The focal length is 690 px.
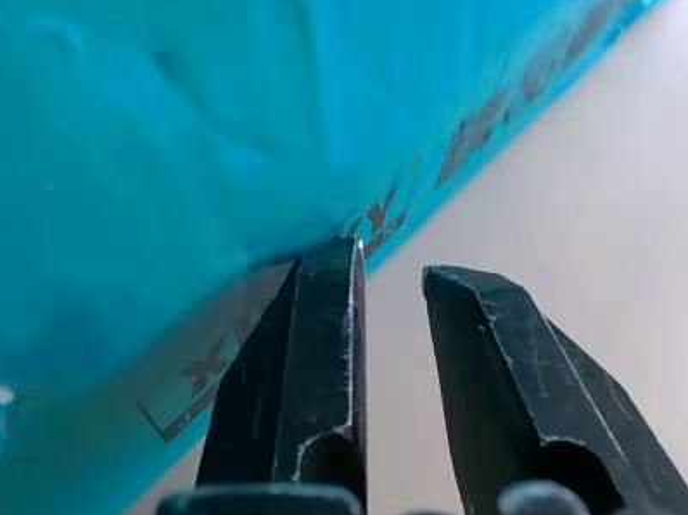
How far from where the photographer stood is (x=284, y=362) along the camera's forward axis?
0.072 meters

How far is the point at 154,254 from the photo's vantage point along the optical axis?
0.249 ft

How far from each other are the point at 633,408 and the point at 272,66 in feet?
0.173

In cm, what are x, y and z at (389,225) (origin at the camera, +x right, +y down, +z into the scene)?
(0.9, -0.6, 12.7)

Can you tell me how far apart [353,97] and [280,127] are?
0.012 m

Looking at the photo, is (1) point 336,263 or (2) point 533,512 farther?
(1) point 336,263

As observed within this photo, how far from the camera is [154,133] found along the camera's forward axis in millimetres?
69

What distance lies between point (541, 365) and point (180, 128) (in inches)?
1.80

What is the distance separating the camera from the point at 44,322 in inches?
2.78

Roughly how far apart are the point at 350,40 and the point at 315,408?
0.042 meters

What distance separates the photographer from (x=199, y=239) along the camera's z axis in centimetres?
8.0

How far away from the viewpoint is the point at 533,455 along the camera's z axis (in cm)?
6.7

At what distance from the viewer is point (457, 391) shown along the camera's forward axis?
0.283ft

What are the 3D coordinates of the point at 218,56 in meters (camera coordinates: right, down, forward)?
(-0.013, -0.020, 0.069)

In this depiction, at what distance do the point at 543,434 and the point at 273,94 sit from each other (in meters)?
0.046

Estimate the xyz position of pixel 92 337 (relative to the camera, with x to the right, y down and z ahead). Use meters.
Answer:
(-0.028, 0.009, 0.076)

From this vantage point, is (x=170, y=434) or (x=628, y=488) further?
(x=170, y=434)

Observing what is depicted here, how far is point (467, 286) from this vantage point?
0.085 metres

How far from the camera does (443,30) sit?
92 mm
